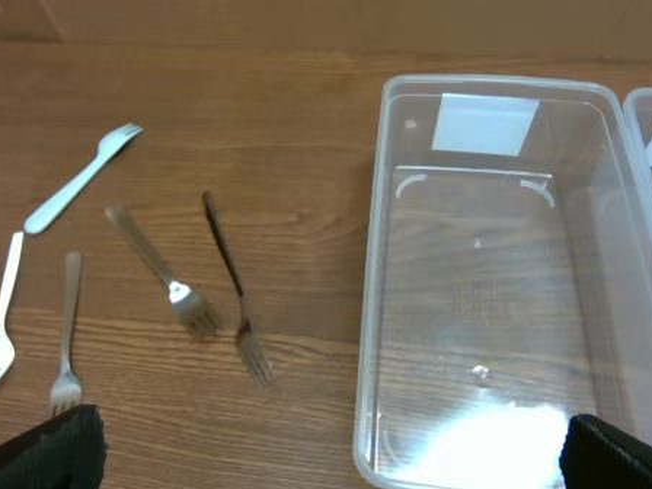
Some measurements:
**Question:** Nudging the thin metal fork at (67,386) sideways with fingers on its right side in the camera's view: toward the gripper or away from the gripper? Answer in JSON.
**Answer:** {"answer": "away from the gripper"}

**Question:** If the robot was trying to centre the thin metal fork at (67,386), did its aim overshoot to the right? Answer in JSON.
**Answer:** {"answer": "yes"}

